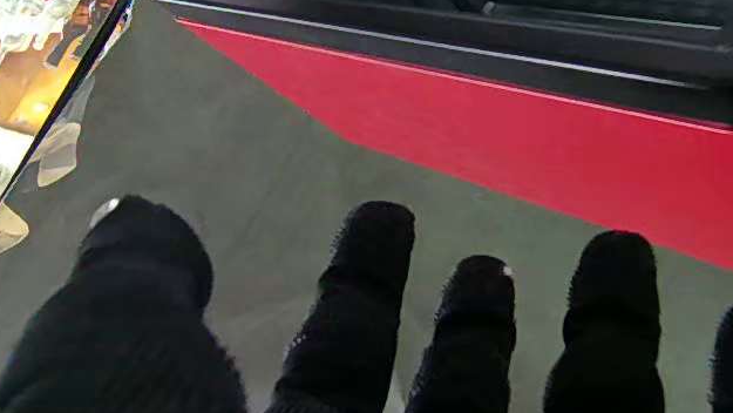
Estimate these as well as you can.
Which is closer to the camera if you compare pixel (353, 150) and pixel (330, 73)?
(A) pixel (330, 73) (B) pixel (353, 150)

(A) pixel (330, 73)

What is the distance between the camera and pixel (696, 45)?
(A) 468 mm (B) 275 mm (C) 161 mm (D) 95 mm

(C) 161 mm

Is the camera more than 590 mm away from pixel (550, 167)?
(A) Yes (B) No

(B) No

Work out how far pixel (337, 43) is from the camera's viewpoint.
(A) 274 mm (B) 925 mm (C) 616 mm (D) 411 mm

(A) 274 mm

Can you estimate how far pixel (129, 180) is from pixel (353, 150)?
(A) 242 mm (B) 350 mm

(B) 350 mm

